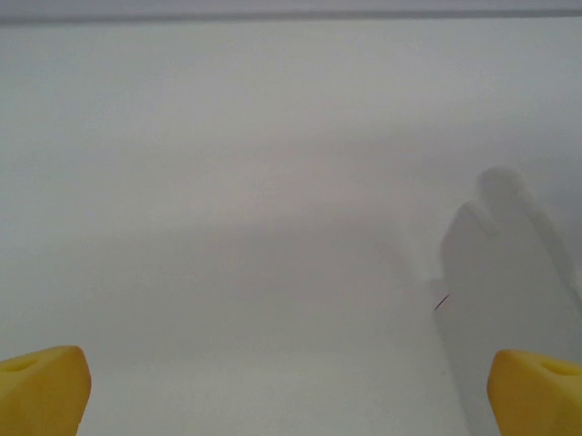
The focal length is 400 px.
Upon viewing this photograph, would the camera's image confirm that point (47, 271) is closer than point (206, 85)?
Yes

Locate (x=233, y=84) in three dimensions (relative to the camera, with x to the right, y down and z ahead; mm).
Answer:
(-66, -152, 453)

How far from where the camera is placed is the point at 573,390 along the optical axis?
0.07 meters

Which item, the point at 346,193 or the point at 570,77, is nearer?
the point at 346,193

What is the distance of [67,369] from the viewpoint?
8.6 cm

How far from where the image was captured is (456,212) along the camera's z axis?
1.253 ft

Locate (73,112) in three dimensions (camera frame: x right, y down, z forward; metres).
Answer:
(-0.231, -0.112, 0.419)

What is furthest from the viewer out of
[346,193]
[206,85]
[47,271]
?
[206,85]

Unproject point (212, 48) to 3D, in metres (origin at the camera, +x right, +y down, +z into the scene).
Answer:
(-0.095, -0.206, 0.483)

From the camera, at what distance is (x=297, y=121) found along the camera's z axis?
1.412ft

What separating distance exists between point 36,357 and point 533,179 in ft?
1.47

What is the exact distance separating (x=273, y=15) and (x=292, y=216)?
0.31 m

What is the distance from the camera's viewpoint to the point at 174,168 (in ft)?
1.28

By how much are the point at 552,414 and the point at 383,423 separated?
0.24m

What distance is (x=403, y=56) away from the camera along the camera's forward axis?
496 mm

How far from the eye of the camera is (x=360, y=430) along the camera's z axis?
0.930 ft

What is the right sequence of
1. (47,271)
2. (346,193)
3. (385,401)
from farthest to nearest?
1. (346,193)
2. (47,271)
3. (385,401)

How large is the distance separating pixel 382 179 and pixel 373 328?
0.15 meters

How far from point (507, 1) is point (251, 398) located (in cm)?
62.9

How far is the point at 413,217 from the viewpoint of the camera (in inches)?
14.80

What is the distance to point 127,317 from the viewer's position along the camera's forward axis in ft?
1.03

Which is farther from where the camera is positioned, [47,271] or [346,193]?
[346,193]

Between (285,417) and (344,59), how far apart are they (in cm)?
40.0
